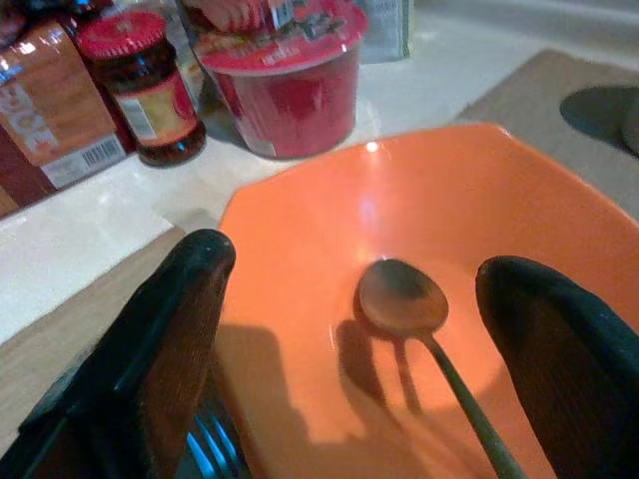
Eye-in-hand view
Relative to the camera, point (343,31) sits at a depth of 0.295 meters.
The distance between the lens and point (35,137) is 0.301 meters.
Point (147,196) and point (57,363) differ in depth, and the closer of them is point (57,363).
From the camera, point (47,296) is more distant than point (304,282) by 0.064 meters.
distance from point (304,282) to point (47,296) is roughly 0.187 meters
